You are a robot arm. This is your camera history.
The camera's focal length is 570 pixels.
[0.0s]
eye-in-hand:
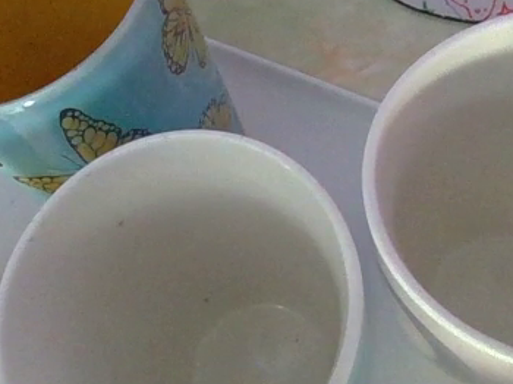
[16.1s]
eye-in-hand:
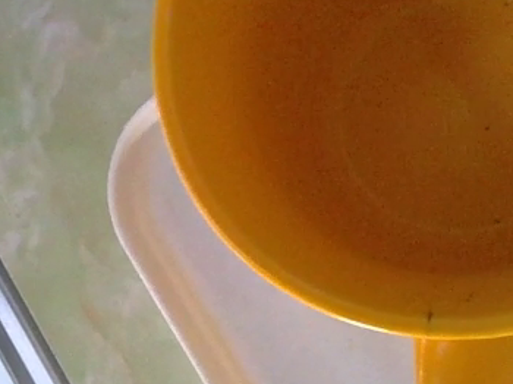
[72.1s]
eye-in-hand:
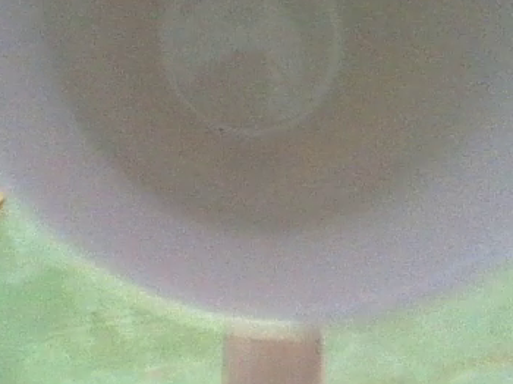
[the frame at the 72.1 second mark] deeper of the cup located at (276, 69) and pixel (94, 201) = cup located at (276, 69)
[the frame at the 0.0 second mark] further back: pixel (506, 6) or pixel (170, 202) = pixel (506, 6)
